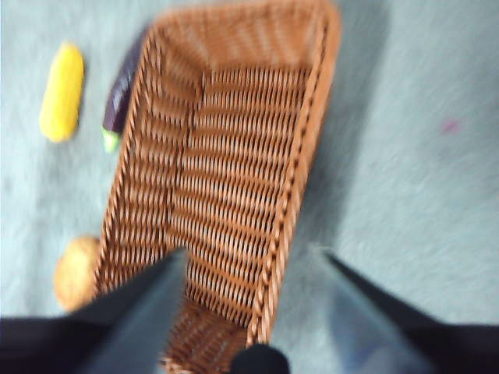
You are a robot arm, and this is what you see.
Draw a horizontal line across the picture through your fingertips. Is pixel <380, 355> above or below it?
Below

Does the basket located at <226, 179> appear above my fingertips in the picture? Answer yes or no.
Yes

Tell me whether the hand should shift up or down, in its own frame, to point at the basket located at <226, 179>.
Down

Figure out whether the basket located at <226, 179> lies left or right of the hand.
Left

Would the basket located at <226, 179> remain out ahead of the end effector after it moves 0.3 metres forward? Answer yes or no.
No

